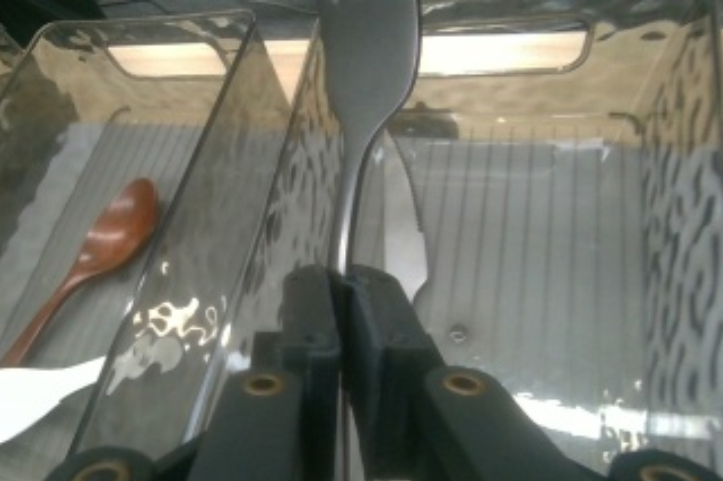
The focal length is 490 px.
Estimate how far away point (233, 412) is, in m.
0.063
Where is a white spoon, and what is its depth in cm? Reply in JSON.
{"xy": [5, 398], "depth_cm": 26.8}
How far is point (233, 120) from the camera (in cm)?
24.3
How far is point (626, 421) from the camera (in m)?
0.194
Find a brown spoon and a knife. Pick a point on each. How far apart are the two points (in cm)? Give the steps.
Brown spoon: at (123, 229), depth ≈ 28.5 cm
Knife: at (405, 242), depth ≈ 25.0 cm
Offset in the image plane ≈ 15.6 cm
Depth offset = 28.5 − 25.0 = 3.5 cm
Straight-line distance = √(offset in the image plane² + depth offset²) = √(15.6² + 3.5²) = 16.0 cm
